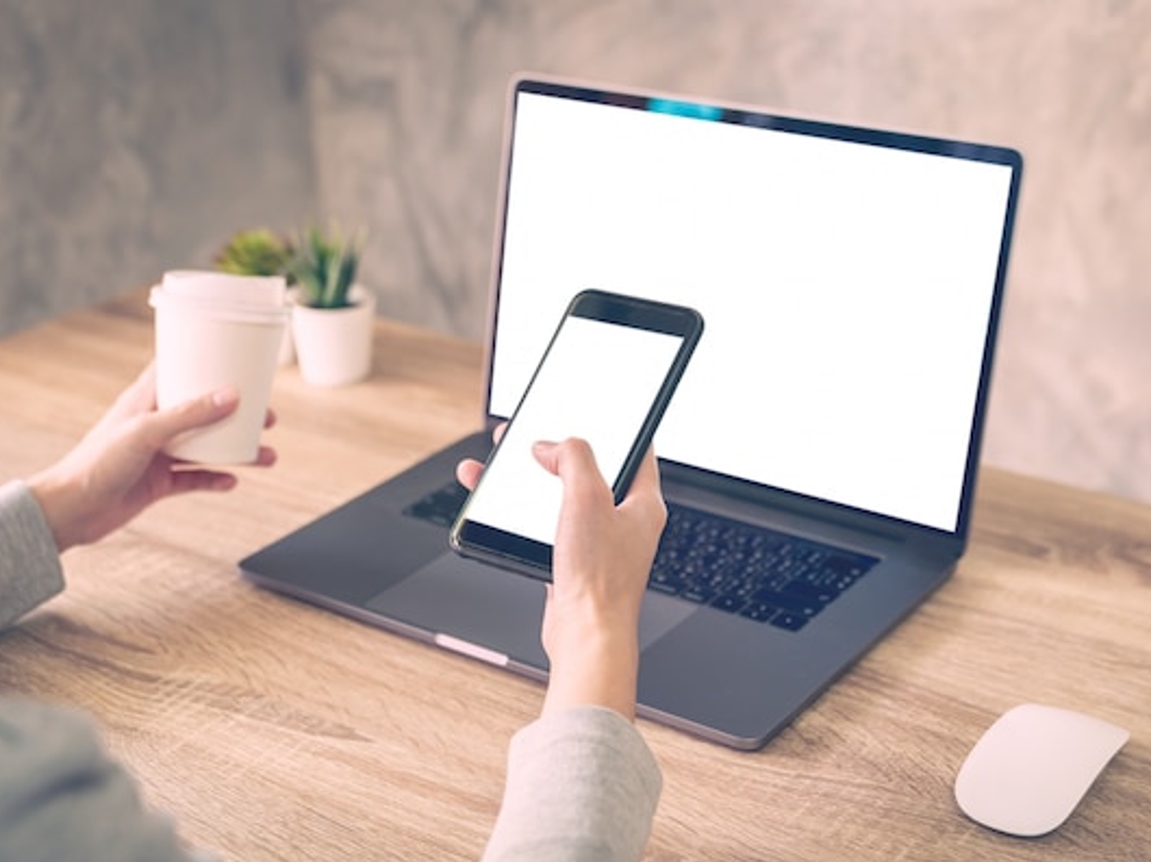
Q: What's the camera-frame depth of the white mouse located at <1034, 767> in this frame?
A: About 116 centimeters.
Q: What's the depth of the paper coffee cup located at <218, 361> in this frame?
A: About 128 centimeters.
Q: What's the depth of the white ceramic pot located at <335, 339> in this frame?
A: About 158 centimeters.
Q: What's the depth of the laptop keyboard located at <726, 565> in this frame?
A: About 132 centimeters.
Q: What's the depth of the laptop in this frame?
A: About 136 centimeters.
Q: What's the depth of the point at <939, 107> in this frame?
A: About 208 centimeters.
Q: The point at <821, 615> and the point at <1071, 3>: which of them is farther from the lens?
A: Farther: the point at <1071, 3>
